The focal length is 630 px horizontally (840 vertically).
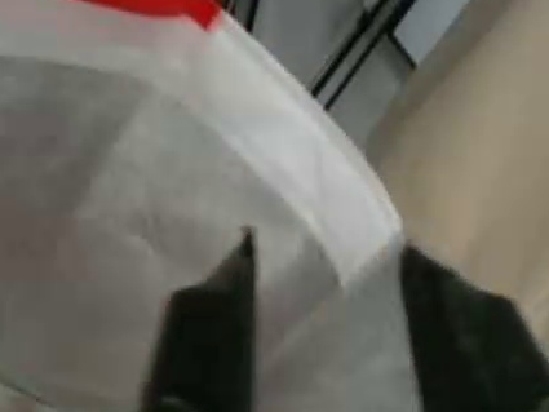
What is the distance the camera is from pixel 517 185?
651 mm

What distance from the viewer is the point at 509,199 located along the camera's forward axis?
654 millimetres

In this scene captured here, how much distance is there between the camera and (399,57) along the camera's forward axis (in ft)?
8.00

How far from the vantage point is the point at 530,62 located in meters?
0.65

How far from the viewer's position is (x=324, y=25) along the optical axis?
258.5 centimetres

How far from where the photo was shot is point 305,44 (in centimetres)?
262.4

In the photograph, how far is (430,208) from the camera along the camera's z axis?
2.267 ft
